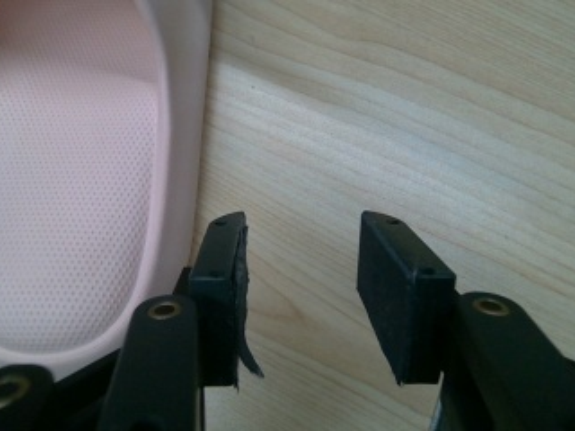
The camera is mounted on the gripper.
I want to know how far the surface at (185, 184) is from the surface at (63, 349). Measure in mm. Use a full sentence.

The 3D distance between the surface at (185, 184) and the surface at (63, 349) comes to 72mm.

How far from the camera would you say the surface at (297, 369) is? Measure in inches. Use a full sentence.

From where the picture was taken, the surface at (297, 369) is about 6in away.

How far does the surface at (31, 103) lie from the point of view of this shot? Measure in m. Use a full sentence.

Measured from the camera, the surface at (31, 103) is 0.15m away.

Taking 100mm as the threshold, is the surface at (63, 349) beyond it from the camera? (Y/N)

Y

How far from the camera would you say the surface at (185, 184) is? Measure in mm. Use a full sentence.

The distance from the camera to the surface at (185, 184) is 152mm.

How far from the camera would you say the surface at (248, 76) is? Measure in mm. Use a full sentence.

Relative to the camera, the surface at (248, 76) sits at a depth of 181mm.

